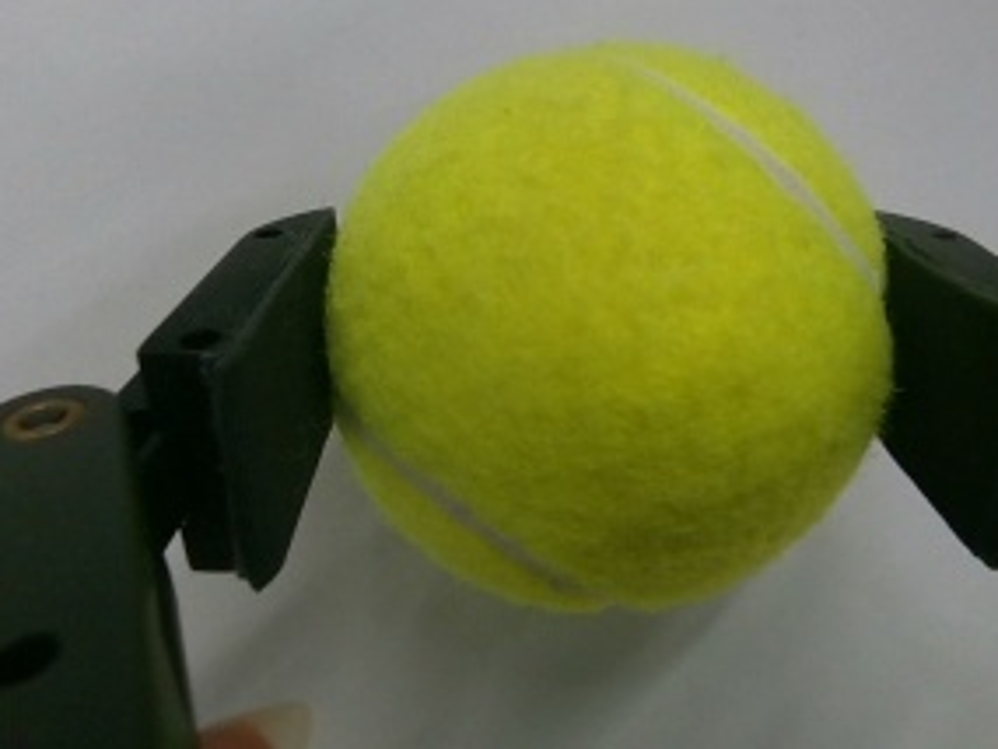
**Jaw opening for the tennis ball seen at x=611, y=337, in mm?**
Something like 65 millimetres.

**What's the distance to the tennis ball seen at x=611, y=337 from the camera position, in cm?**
Maybe 7.4 centimetres.

